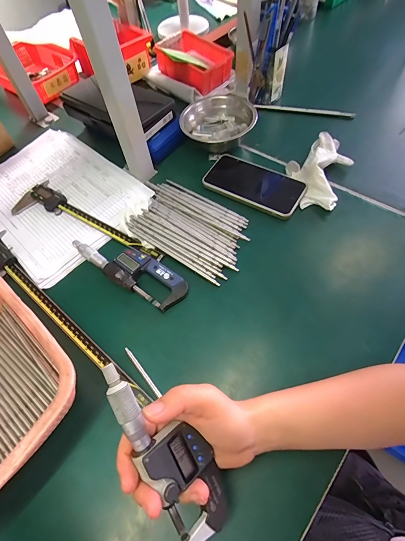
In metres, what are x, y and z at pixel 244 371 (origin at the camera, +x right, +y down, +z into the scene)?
(0.048, 0.115, 0.344)

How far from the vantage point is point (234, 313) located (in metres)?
0.383

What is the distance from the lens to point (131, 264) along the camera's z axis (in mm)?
410

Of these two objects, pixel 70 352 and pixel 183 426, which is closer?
pixel 183 426

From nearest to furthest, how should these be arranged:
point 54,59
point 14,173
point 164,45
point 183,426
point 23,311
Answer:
1. point 183,426
2. point 23,311
3. point 14,173
4. point 164,45
5. point 54,59

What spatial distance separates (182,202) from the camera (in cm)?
47.2

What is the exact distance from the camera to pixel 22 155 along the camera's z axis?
0.568 metres

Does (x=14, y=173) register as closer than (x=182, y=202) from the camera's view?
No

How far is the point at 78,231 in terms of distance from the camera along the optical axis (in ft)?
1.526

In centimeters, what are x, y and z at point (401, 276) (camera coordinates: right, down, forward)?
(25.8, 0.7, 39.1)

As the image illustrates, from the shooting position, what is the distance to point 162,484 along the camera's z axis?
8.91 inches

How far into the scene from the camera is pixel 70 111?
548mm

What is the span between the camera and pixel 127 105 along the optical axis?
0.402 metres

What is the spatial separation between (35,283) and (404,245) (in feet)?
1.690

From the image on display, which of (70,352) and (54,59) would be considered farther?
(54,59)

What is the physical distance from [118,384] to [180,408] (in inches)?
2.07

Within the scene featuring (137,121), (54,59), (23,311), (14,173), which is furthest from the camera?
(54,59)

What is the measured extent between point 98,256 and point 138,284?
0.247 feet

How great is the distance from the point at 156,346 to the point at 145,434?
137mm

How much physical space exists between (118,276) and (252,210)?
0.718ft

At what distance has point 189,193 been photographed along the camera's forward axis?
48.5 centimetres

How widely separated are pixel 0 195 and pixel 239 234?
41.6cm

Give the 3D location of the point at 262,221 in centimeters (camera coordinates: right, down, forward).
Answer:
(8.8, -7.2, 44.5)
